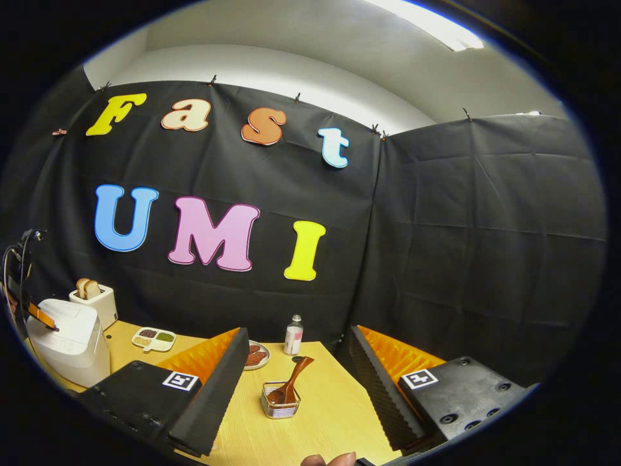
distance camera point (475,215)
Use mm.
From the lens, point (475,215) is about 704 mm away.
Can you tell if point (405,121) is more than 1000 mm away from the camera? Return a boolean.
True
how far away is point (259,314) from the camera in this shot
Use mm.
The picture puts point (259,314) at a depth of 835 mm.
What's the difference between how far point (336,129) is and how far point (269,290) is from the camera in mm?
How much farther point (336,129) is than point (269,290) from the camera: 283 mm.
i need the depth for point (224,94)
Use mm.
The camera sees point (224,94) at a depth of 816 mm.
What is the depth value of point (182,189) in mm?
From where the picture was taken, point (182,189) is about 741 mm away.
